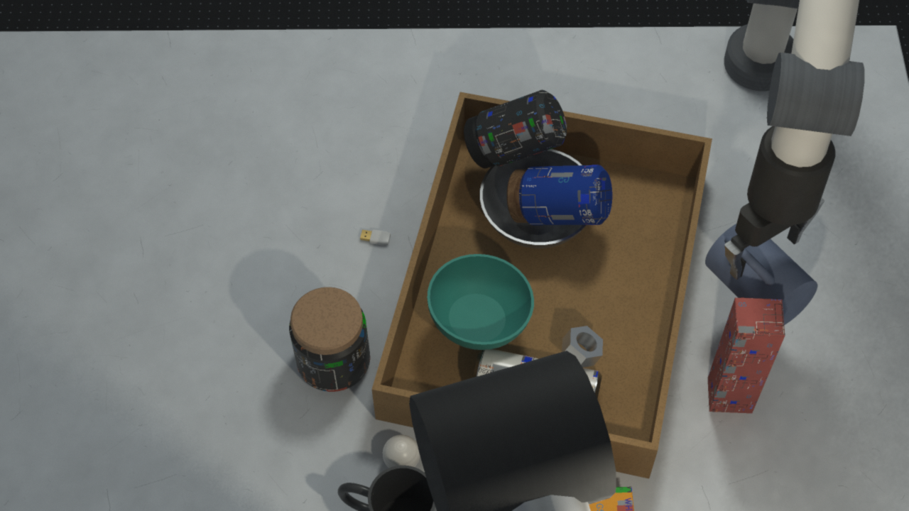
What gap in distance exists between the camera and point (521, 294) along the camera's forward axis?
1528 millimetres

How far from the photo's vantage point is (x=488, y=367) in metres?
1.480

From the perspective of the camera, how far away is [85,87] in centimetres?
174.8

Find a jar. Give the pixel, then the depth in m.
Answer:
(559, 195), 1.539 m

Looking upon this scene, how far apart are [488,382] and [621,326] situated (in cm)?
71.2

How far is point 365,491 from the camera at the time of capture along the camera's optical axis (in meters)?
1.389

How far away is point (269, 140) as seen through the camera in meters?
1.704

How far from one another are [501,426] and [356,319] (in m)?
0.627

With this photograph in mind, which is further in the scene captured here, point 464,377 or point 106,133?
point 106,133

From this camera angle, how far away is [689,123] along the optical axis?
1.715 metres

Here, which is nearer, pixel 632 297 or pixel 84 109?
pixel 632 297

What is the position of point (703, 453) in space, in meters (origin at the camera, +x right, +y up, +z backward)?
(0.266, -0.211, -1.488)

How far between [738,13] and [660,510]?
5.718 ft

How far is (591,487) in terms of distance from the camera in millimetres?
863

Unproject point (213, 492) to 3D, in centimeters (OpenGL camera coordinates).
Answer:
(-25.4, -25.0, -146.8)

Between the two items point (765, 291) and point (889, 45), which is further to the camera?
point (889, 45)

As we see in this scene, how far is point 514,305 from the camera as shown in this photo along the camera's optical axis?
60.40 inches

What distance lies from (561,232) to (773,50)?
1.160ft
